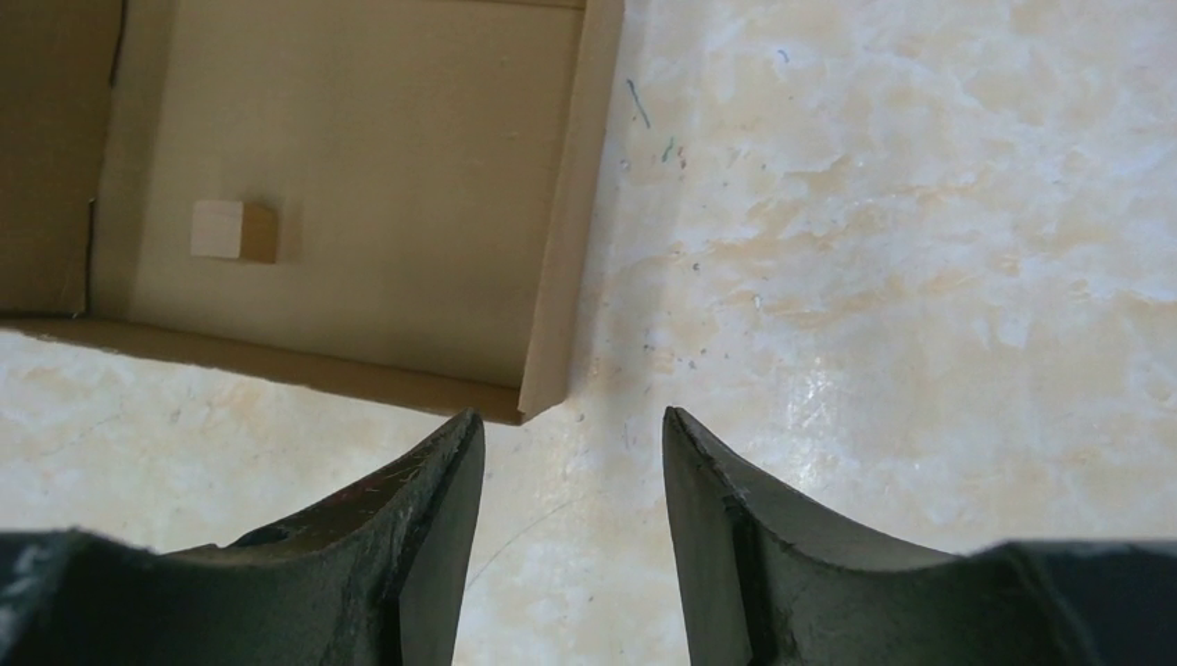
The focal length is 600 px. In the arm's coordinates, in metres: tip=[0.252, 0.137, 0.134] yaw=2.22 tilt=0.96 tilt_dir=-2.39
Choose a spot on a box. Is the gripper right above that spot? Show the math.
Box: pixel (394, 118)
Spot straight below the gripper: (616, 404)
Gap right in the picture ≈ -0.104 m
Gap up in the picture ≈ 0.134 m
Picture right, in the arm's axes = (cos(yaw), sin(yaw)) = (cos(2.22), sin(2.22)) = (-0.605, 0.797)
Picture up, in the arm's axes = (-sin(yaw), cos(yaw)) = (-0.797, -0.605)
Move = gap right * picture right + gap up * picture up = -0.104 * (-0.605, 0.797) + 0.134 * (-0.797, -0.605) = (-0.044, -0.164) m
Target = tip + move = (0.252, 0.137) + (-0.044, -0.164) = (0.208, -0.027) m
Length of the move = sqrt((-0.044)^2 + (-0.164)^2) = 0.170 m
Lined up (within 0.02 m)? 0.170 >= 0.02, so no
